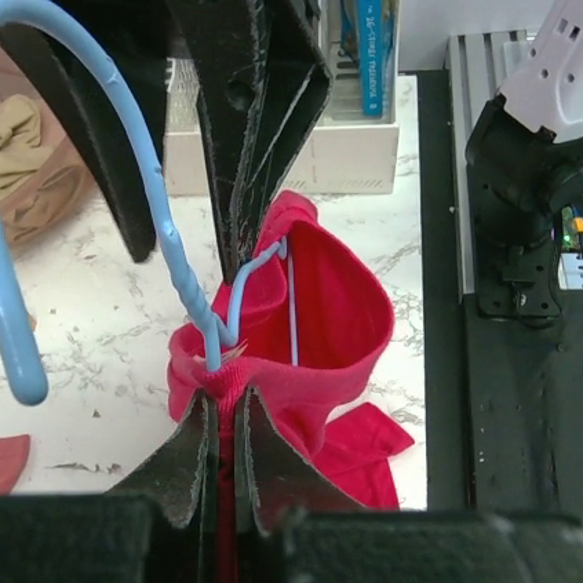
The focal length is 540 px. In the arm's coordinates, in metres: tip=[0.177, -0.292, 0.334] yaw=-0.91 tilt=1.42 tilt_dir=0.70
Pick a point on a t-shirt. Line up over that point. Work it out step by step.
T-shirt: at (338, 317)
Spot straight below the gripper: (229, 400)
Offset right in the picture ≈ 0.032 m
Offset up in the picture ≈ 0.077 m
Picture right, in the arm's axes = (cos(yaw), sin(yaw)) = (cos(-0.91), sin(-0.91)) = (0.614, -0.790)
Picture up, in the arm's axes = (-sin(yaw), cos(yaw)) = (0.790, 0.614)
Move = offset right × picture right + offset up × picture up = 0.032 × (0.614, -0.790) + 0.077 × (0.790, 0.614) = (0.080, 0.022) m
New position = tip + move = (0.177, -0.292) + (0.080, 0.022) = (0.257, -0.270) m
Distance to move = √(0.080² + 0.022²) = 0.083 m
Lined up before moving (within 0.02 m)? 0.083 ≥ 0.02, so no
